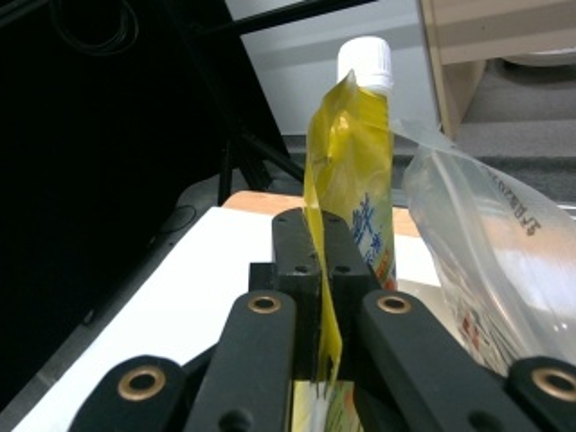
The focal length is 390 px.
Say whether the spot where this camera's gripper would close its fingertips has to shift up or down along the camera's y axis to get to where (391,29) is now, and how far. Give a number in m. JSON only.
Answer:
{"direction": "up", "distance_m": 0.615}

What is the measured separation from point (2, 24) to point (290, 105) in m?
1.042

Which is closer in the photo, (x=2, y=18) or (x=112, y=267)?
(x=2, y=18)

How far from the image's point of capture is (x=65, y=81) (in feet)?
3.974

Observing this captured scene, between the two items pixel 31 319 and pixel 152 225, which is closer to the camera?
pixel 31 319

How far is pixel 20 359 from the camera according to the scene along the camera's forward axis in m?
1.326

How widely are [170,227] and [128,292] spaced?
363 mm

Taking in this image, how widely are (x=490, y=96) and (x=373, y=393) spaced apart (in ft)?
5.960

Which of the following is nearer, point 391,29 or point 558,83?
point 391,29

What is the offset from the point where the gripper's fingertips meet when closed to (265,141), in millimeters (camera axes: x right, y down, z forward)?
(-97, -316, 1494)

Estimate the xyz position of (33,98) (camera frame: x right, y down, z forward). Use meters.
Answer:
(-0.781, -0.362, 1.155)

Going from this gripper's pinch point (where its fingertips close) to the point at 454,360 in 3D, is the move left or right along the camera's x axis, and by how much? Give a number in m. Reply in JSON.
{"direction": "right", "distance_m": 0.021}

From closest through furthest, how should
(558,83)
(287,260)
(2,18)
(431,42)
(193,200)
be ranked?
1. (287,260)
2. (2,18)
3. (431,42)
4. (558,83)
5. (193,200)

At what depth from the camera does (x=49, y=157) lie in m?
1.233

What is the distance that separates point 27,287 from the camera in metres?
1.283

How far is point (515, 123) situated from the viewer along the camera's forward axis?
1442mm

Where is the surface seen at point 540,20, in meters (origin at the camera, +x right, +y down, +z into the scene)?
(0.690, -0.534, 1.094)

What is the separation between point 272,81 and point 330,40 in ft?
1.107

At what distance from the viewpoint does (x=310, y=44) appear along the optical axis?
1.453 meters

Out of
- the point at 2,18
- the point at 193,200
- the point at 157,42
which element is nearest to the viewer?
the point at 2,18

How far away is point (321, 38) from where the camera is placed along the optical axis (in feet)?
4.651

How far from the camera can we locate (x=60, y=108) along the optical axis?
4.005ft

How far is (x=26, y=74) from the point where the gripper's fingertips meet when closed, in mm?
1357

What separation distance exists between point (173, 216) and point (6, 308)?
0.788 m

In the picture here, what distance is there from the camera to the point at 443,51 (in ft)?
4.194

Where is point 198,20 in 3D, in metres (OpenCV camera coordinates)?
(-0.300, -0.657, 1.296)

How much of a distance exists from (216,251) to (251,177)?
1.159 m
